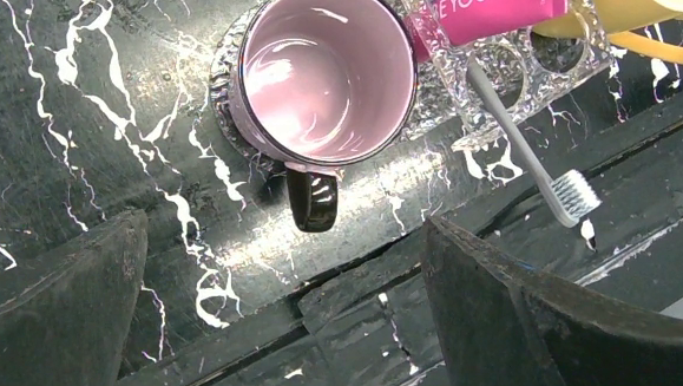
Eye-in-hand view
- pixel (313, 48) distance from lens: 31.9 cm
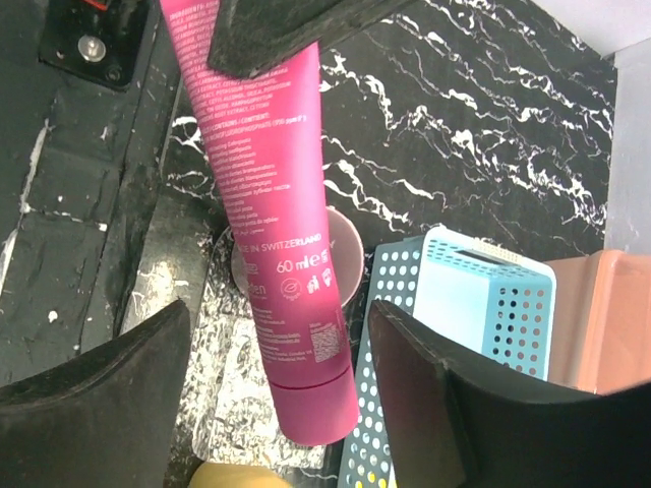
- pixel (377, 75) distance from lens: 50.6 cm
